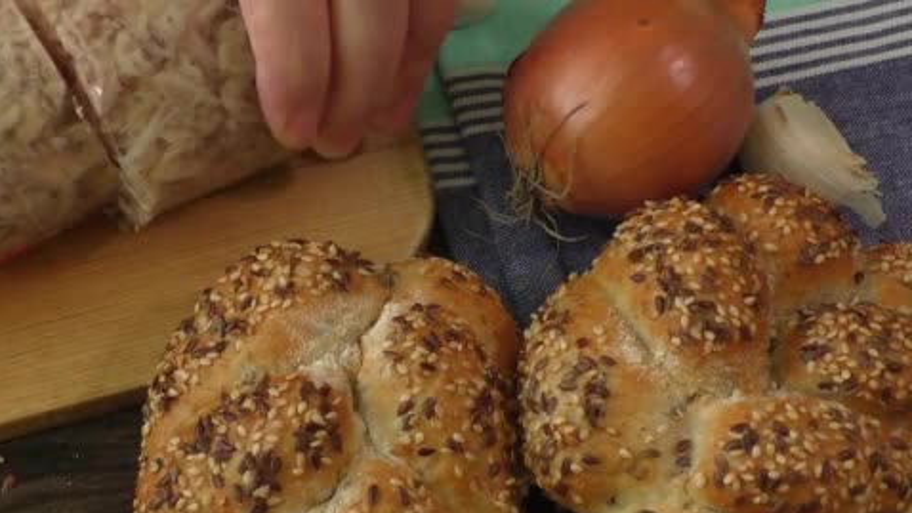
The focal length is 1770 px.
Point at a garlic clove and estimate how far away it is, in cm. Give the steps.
Pixel: (809, 155)
Opposite edges: (756, 113), (886, 216)
Size in pixels = √((886 - 756)² + (216 - 113)²) = 166 px
True size ≈ 4.6 cm
Depth = focal length × true size / size in pixels = 1770 × 4.6 / 166 = 49.0 cm
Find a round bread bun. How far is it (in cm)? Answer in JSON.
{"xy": [729, 397], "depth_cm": 42.1}
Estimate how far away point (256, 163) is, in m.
0.510
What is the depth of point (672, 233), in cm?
44.0
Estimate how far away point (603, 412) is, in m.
0.420
